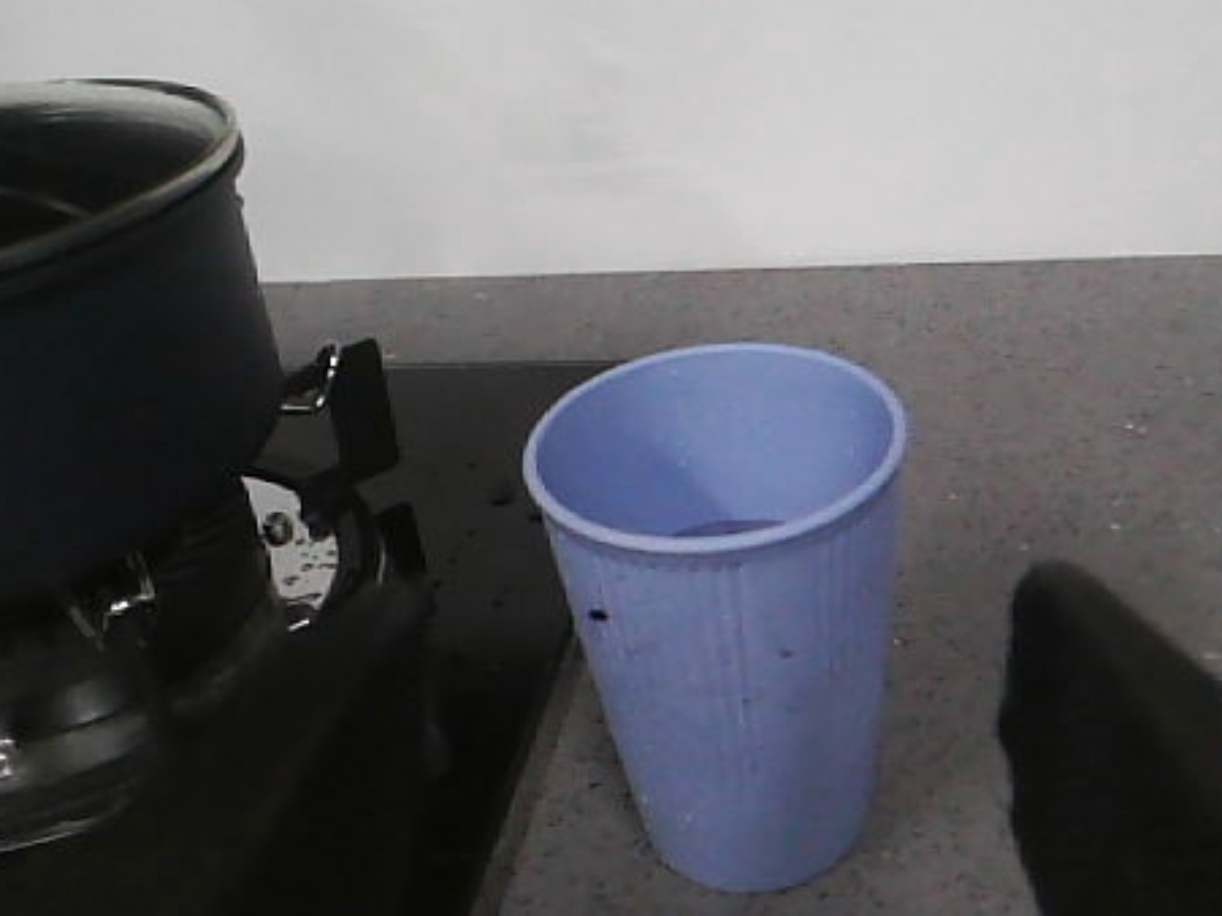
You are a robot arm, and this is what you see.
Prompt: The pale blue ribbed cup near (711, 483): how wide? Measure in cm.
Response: Just about 6.8 cm.

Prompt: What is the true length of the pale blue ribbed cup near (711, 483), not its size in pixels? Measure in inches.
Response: Roughly 4.8 in at its longest.

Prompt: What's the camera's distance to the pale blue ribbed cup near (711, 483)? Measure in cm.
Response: Somewhere near 33.2 cm.

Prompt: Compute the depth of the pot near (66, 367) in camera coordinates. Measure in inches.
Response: 11.7 in from the camera.

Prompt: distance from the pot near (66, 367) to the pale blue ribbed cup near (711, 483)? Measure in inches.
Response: It's about 5.9 in.

